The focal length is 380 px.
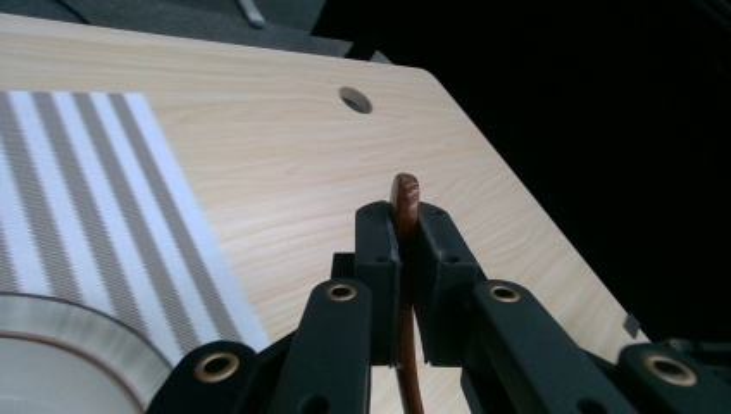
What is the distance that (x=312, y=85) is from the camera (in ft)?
1.485

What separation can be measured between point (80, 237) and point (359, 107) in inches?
13.26

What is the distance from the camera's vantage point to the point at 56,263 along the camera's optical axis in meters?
0.209

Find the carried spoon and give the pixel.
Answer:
[406, 259]

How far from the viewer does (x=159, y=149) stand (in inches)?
11.32

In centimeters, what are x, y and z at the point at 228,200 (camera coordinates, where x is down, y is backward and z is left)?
(-0.5, -29.4, 10.8)

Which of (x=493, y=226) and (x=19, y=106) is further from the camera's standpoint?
(x=493, y=226)

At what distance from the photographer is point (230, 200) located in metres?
0.294

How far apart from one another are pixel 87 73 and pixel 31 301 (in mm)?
206

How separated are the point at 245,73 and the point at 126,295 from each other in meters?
0.266

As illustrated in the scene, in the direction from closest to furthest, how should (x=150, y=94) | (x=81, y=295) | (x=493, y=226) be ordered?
(x=81, y=295)
(x=150, y=94)
(x=493, y=226)

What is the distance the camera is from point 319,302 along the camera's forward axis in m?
0.068

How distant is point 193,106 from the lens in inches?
13.11

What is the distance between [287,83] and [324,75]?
0.233 feet

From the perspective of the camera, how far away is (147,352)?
0.185m

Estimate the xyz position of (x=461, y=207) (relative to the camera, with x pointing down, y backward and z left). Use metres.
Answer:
(0.001, -0.464, -0.118)

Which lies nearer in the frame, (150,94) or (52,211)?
(52,211)

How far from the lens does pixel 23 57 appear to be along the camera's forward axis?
0.899 feet
